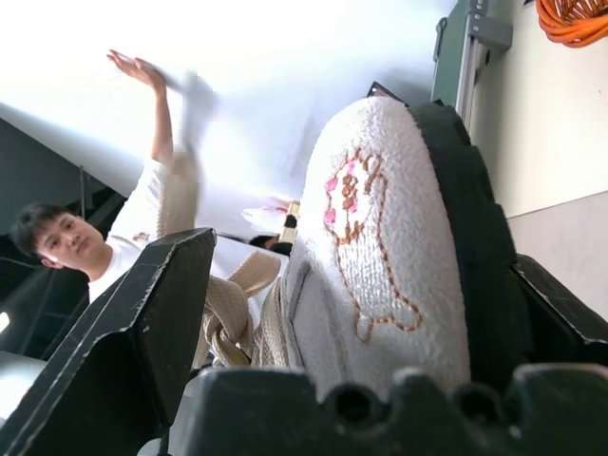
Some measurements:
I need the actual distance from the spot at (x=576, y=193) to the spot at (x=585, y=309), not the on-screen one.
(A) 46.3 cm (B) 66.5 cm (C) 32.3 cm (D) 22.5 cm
(C)

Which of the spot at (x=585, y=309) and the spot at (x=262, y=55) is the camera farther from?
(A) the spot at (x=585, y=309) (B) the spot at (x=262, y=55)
(B)

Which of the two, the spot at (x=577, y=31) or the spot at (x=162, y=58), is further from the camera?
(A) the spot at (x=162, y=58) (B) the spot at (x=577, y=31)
(A)

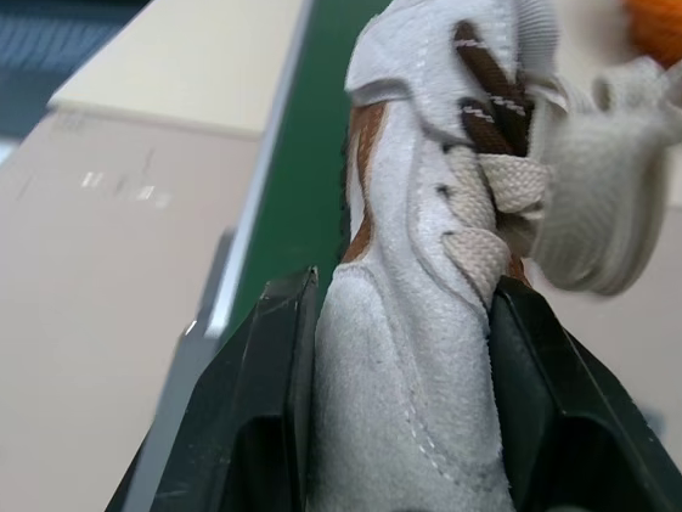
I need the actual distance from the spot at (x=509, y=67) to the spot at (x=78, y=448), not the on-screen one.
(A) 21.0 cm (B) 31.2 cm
(A)

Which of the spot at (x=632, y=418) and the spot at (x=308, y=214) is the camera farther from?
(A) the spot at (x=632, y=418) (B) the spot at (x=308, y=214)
(B)

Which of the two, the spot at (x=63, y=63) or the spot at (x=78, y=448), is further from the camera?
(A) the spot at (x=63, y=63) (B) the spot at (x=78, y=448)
(A)

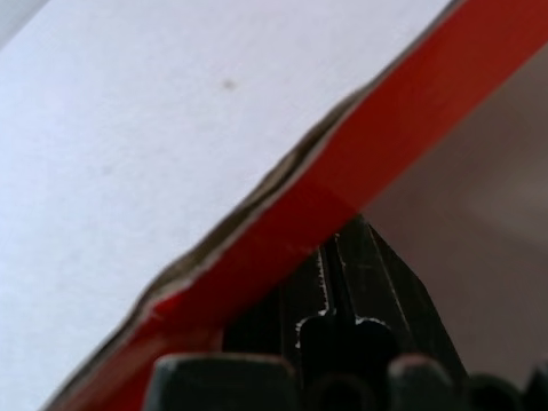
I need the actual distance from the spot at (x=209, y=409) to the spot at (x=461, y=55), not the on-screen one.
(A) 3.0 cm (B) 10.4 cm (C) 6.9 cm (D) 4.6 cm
(C)

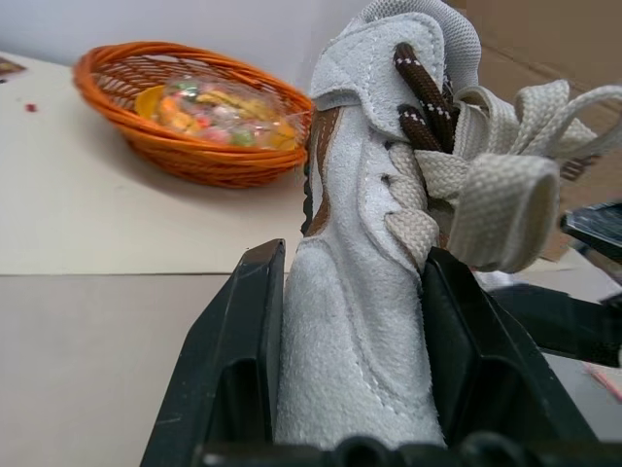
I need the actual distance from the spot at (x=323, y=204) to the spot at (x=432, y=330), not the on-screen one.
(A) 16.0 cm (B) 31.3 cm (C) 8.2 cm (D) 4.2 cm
(D)

